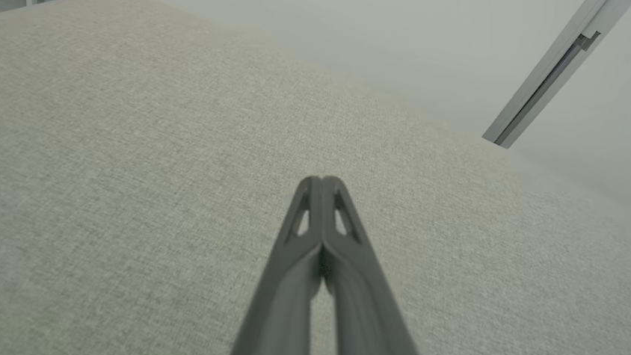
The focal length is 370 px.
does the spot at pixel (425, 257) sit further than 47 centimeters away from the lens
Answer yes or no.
no
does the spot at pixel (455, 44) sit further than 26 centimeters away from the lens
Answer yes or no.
yes
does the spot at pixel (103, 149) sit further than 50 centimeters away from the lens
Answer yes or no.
no
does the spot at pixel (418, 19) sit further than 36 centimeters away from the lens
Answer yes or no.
yes
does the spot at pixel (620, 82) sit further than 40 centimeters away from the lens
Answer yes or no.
yes
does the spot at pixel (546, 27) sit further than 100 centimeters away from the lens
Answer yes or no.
no
